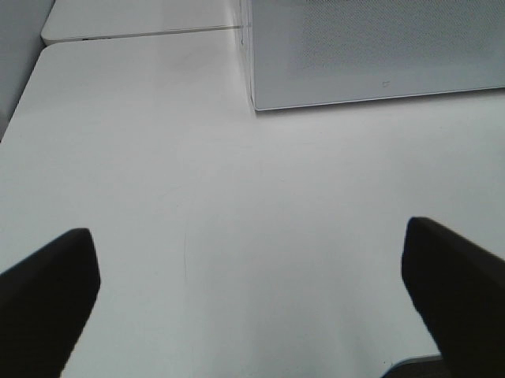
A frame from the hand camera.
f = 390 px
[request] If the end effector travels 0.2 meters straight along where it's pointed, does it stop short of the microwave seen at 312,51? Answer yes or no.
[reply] yes
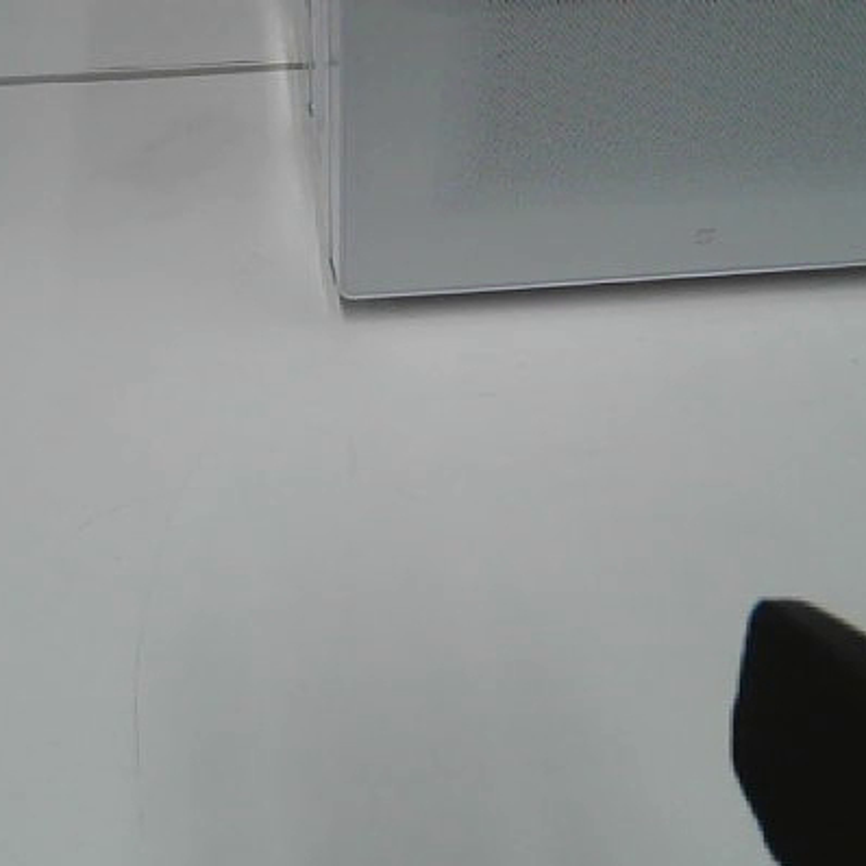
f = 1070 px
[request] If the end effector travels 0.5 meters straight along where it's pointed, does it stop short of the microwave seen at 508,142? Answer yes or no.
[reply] no
